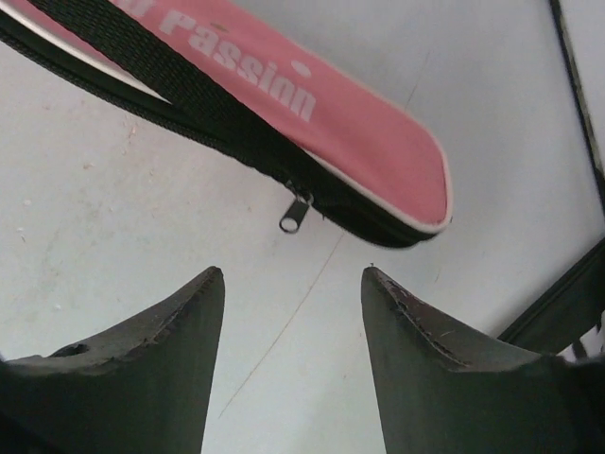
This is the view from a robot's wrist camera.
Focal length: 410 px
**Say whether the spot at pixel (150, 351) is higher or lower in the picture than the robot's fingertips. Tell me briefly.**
In the picture, the spot at pixel (150, 351) appears lower than the robot's fingertips.

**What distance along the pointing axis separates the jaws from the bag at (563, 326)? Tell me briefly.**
Around 1.5in to go.

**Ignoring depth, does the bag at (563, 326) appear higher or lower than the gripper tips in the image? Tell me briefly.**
The bag at (563, 326) is lower in the image.

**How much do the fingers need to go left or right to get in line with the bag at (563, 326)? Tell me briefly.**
Estimate: 7.1in to the right.

